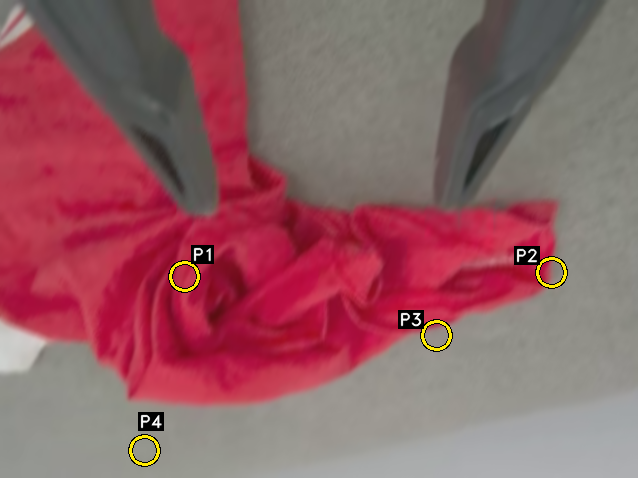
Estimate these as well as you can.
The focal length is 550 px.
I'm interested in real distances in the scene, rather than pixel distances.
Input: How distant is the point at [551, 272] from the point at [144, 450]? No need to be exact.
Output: about 13 in
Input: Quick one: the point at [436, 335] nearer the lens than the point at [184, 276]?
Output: no
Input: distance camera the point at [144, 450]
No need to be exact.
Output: about 17 in
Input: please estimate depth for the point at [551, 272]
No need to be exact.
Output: about 11 in
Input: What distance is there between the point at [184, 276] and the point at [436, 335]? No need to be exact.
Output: about 6 in
